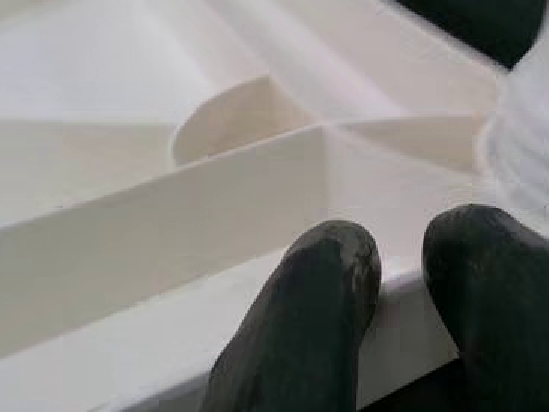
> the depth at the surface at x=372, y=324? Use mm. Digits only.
98
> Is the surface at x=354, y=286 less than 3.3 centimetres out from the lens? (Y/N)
N
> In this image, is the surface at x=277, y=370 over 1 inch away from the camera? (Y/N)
Y
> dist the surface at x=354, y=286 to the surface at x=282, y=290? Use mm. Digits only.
9
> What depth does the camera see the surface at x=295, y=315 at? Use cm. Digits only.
6.9
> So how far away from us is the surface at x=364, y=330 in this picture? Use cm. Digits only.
8.9
